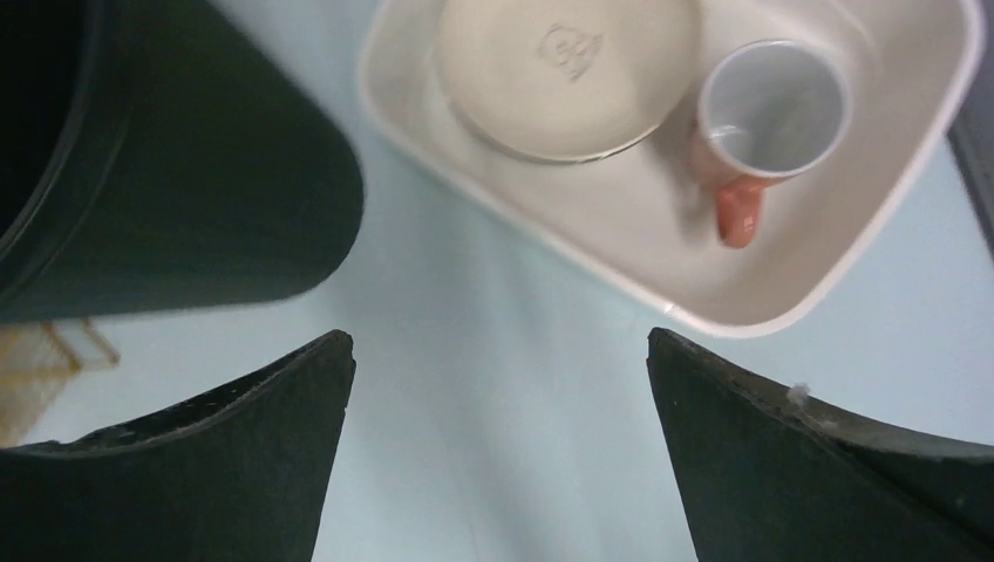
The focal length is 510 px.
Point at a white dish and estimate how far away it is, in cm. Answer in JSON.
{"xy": [567, 64], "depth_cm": 41.0}
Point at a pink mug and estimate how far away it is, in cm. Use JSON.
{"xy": [768, 117], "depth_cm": 36.2}
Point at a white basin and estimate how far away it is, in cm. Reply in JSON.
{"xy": [658, 234], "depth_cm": 39.6}
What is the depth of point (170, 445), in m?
0.069
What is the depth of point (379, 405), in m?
0.421
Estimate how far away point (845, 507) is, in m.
0.065
